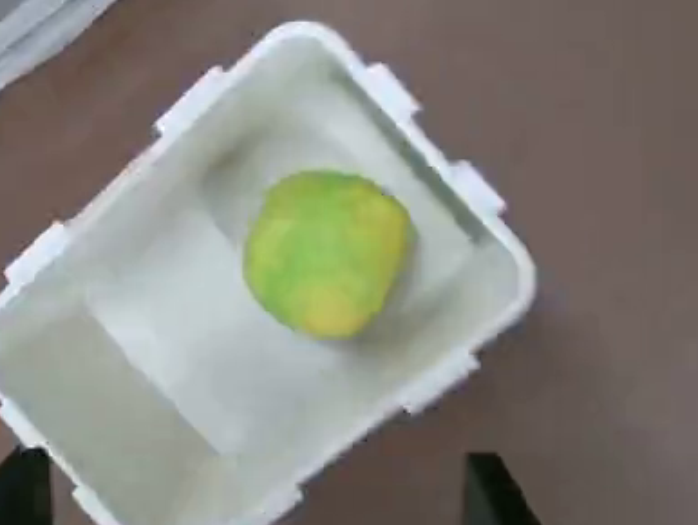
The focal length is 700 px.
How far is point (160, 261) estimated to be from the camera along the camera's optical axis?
0.40 m

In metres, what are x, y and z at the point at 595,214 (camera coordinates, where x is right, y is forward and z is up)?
(0.130, 0.380, 0.026)

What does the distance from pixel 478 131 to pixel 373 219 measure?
0.08 m

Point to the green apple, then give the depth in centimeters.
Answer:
(328,252), 33.3 centimeters

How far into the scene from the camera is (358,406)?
0.32 meters

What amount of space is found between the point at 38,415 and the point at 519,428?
25.5cm

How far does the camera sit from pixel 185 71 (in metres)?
0.38

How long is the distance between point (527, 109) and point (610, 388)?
15.9 centimetres

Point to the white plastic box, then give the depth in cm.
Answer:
(145, 165), 28.5 cm

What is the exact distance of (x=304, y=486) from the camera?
0.42m

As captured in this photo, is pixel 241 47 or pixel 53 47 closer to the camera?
pixel 53 47

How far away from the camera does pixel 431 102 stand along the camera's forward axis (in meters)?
0.37

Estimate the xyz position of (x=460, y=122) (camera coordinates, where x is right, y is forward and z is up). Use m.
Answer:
(0.059, 0.375, 0.075)

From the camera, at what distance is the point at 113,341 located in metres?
0.40

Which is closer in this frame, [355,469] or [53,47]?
[53,47]

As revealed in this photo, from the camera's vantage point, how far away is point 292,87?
0.36 meters

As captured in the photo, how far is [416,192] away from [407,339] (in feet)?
0.26

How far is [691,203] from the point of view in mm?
376

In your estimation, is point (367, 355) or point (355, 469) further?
point (355, 469)
